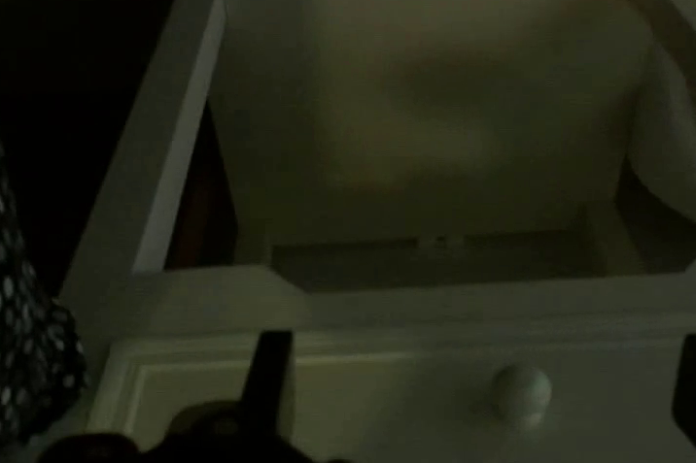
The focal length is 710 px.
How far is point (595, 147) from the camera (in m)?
0.600
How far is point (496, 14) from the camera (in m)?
0.527
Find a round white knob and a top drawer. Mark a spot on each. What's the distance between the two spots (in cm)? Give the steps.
Round white knob: at (521, 396), depth: about 22.6 cm
Top drawer: at (392, 432), depth: about 23.8 cm
Gap across the image: about 4.3 cm
Depth gap = 23.8 - 22.6 = 1.2 cm
Straight-line distance = sqrt(gap across the image^2 + depth gap^2) = sqrt(4.3^2 + 1.2^2) = 4.5 cm
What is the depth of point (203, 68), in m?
0.441
